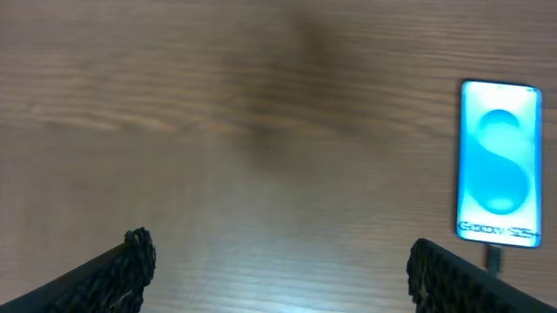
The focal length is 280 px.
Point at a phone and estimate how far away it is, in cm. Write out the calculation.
Location: (499, 151)
Endpoints: (497, 243), (503, 82)
Size in the image = √((503 - 497)² + (243 - 82)²) = 161 px
Actual size ≈ 15.8 cm
Distance = focal length × actual size / size in the image = 280 × 15.8 / 161 = 27.5 cm
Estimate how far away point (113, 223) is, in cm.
27.9
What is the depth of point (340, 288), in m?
0.27
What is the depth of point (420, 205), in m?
0.28
